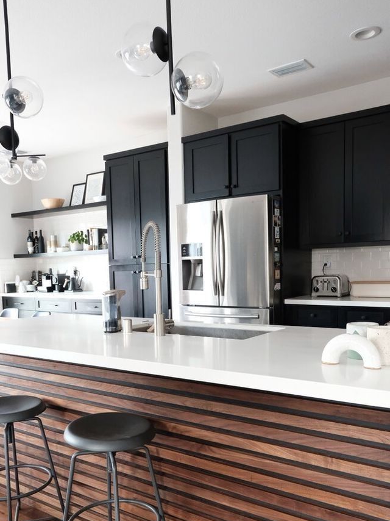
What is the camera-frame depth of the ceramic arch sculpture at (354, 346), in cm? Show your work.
Opposite edges: (322, 353), (381, 359)
Actual span parallel to the image plane ≈ 19.3 cm
Span in the image = √((381 − 322)² + (359 − 353)²) = 59 px
Focal length ≈ 490 px
Depth = focal length × actual span / span in the image = 490 × 19.3 / 59 = 160.3 cm
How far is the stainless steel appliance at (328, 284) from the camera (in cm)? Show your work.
Opposite edges: (311, 285), (350, 286)
Actual span parallel to the image plane ≈ 34.8 cm
Span in the image = √((350 − 311)² + (286 − 285)²) = 39 px
Depth = focal length × actual span / span in the image = 490 × 34.8 / 39 = 437.2 cm
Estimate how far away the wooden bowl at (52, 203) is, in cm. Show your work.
Opposite edges: (41, 202), (64, 201)
Actual span parallel to the image plane ≈ 31.4 cm
Span in the image = √((64 − 41)² + (202 − 201)²) = 23 px
Depth = focal length × actual span / span in the image = 490 × 31.4 / 23 = 669.0 cm
